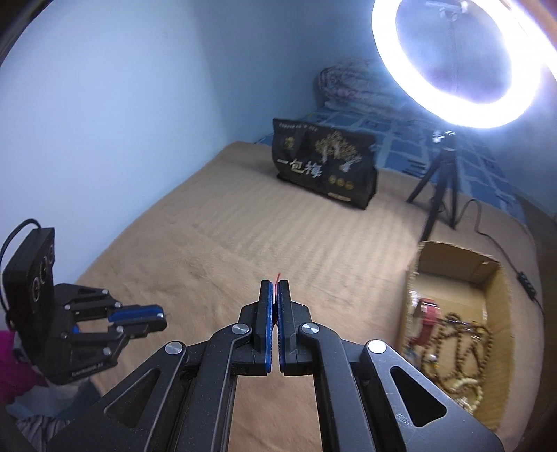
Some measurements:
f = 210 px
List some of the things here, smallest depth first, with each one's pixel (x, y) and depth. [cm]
- red wristwatch: [426, 314], 17.5 cm
- black tripod: [445, 162], 24.6 cm
- black packaging bag: [338, 164], 38.3 cm

